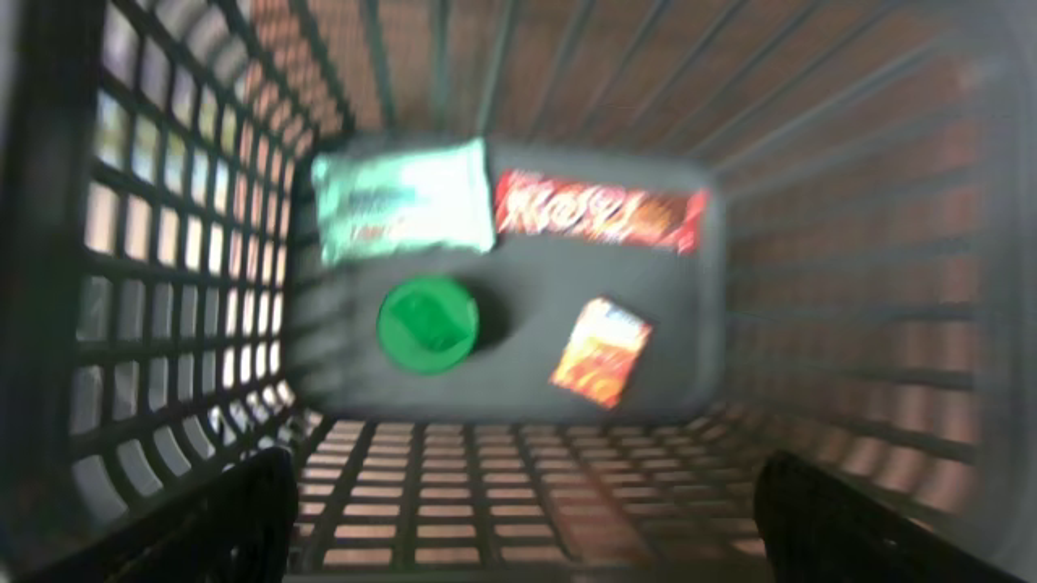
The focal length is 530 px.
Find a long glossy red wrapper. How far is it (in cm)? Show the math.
Location: (600, 211)
Opposite edges: (497, 200), (700, 222)
Size in the image = sqrt((700 - 497)^2 + (222 - 200)^2) = 204 px
Real size ≈ 17.6 cm
Distance = focal length * real size / size in the image = 530 * 17.6 / 204 = 45.7 cm
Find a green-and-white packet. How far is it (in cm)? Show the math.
Location: (399, 198)
Opposite edges: (316, 213), (492, 193)
Size in the image = sqrt((492 - 316)^2 + (213 - 193)^2) = 177 px
Real size ≈ 13.3 cm
Distance = focal length * real size / size in the image = 530 * 13.3 / 177 = 39.8 cm
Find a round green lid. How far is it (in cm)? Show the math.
Location: (428, 324)
Opposite edges: (376, 325), (478, 325)
Size in the image = 478 - 376 = 102 px
Real size ≈ 6.4 cm
Distance = focal length * real size / size in the image = 530 * 6.4 / 102 = 33.3 cm
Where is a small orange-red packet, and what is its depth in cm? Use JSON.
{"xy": [603, 350], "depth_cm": 41.3}
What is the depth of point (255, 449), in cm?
30.7
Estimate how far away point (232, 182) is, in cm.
30.5
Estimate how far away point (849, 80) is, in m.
0.30
